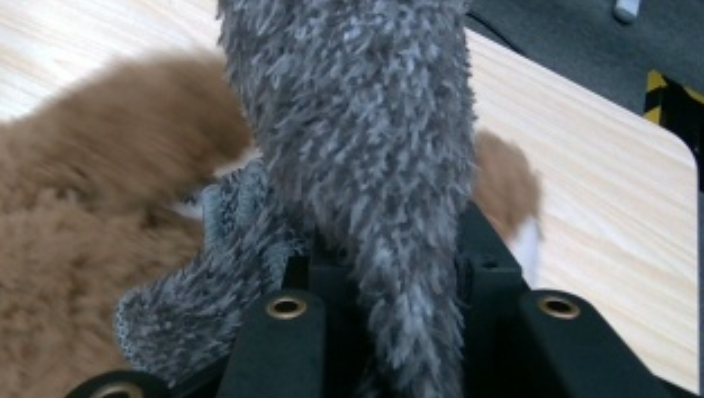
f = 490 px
Measured from the camera, the surface at [536, 154] is 33.4 cm away.
The estimated distance from the surface at [275, 106] to the grey fuzzy cloth near [358, 97] is 1.4 cm.
Depth-wise, the surface at [678, 88] exceeds the grey fuzzy cloth near [358, 97] by 132.3 cm.
The 3D distance between the surface at [536, 154] and the surface at [77, 66] comes to 28.9 cm.
The camera's distance to the surface at [574, 37] comes out to 141.3 cm.
Depth comparison of the surface at [77, 66] and the surface at [543, 372]: the farther is the surface at [77, 66].
The surface at [275, 106] has a depth from the camera of 8.2 cm.
